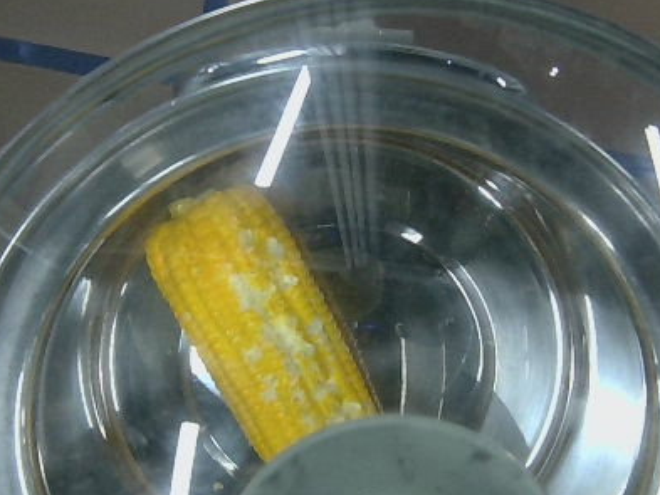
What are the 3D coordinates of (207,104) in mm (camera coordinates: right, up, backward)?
(-34, 39, -218)

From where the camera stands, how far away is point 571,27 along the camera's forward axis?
190mm

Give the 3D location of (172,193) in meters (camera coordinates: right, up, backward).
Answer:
(-0.050, 0.017, -0.247)

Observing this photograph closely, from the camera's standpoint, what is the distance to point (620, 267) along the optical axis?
24.3 centimetres

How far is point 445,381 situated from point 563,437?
0.05 m

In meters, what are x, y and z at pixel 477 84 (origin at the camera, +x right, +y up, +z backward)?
(0.042, 0.046, -0.223)

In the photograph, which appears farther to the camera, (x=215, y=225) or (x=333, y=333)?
(x=333, y=333)

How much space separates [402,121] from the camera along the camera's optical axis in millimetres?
231

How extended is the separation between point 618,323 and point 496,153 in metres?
0.07

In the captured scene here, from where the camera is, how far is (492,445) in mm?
151

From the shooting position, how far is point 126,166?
220 millimetres

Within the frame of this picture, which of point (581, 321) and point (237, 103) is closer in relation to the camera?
point (237, 103)

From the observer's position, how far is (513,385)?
30.1 centimetres

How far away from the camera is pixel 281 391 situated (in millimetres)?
272

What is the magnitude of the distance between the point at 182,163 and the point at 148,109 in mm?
24

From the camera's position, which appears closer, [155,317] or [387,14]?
[387,14]

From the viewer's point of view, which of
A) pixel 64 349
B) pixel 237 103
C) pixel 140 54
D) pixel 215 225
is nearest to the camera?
pixel 140 54

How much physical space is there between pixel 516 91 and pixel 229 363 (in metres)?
0.13

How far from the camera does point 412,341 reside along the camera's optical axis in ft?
1.02

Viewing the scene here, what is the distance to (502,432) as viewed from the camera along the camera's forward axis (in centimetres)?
30.3

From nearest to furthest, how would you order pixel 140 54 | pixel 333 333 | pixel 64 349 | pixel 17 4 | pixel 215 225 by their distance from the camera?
pixel 140 54, pixel 64 349, pixel 215 225, pixel 333 333, pixel 17 4

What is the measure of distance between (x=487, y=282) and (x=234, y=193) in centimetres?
10.0

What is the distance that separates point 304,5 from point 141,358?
0.14 m
